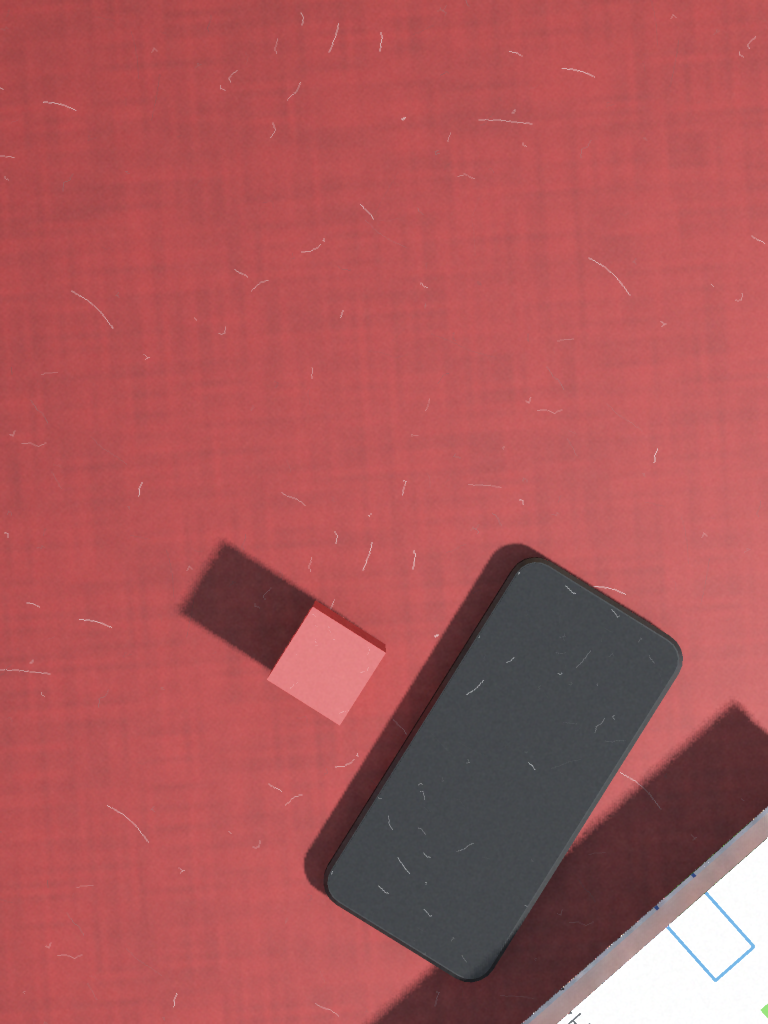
The cube near x=327, y=662 — depth in centimetres? Roughly is fine. Digits only.
71

How far away does the phone near x=502, y=769 sit from the point where this was shot in centimetres? Roughly is fine. Digits only.
73

I want to know how far pixel x=446, y=940 is from the camera. (in centimetres) Roughly is fine. Digits only.
73

